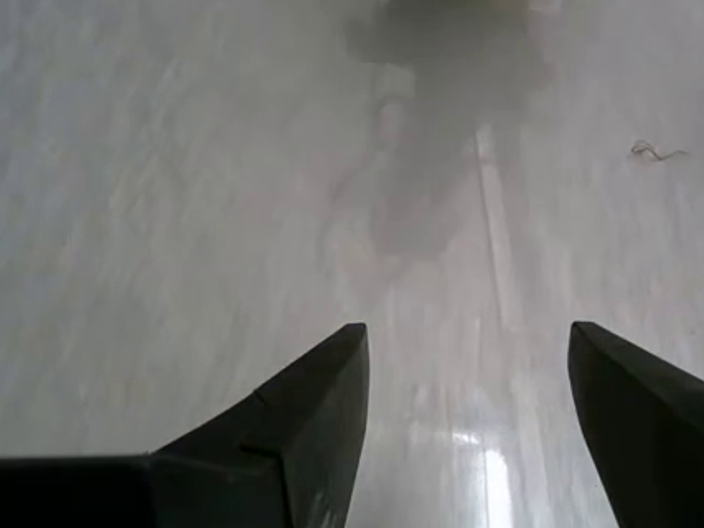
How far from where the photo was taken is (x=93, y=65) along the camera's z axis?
306 mm

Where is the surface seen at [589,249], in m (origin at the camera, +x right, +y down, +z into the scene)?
(0.118, -0.007, 0.254)

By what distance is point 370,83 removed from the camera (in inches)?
12.12

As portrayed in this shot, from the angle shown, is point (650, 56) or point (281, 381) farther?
point (650, 56)

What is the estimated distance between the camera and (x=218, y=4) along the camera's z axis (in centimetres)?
33.9

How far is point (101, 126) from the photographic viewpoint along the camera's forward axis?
11.21 inches

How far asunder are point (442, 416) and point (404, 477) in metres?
0.03

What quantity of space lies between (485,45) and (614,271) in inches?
6.68

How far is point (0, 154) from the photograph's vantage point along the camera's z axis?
274 millimetres

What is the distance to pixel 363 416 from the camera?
0.10 m

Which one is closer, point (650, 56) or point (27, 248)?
point (27, 248)

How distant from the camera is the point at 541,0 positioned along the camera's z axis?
35.7 cm

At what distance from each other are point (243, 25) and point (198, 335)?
0.20 meters

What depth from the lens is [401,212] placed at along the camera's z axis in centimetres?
26.2

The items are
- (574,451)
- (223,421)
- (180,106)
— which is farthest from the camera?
(180,106)

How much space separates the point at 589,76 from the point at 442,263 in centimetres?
17.2

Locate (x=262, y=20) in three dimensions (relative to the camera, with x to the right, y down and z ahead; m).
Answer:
(-0.054, -0.149, 0.333)

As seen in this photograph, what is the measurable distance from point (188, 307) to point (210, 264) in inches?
0.86

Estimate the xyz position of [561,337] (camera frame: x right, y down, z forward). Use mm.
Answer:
(94, 33, 230)

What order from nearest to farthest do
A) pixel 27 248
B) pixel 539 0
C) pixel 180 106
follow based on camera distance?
pixel 27 248
pixel 180 106
pixel 539 0

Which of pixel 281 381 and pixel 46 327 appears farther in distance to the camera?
pixel 46 327

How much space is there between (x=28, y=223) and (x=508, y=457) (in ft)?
0.76

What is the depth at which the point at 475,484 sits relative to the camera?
0.20 m
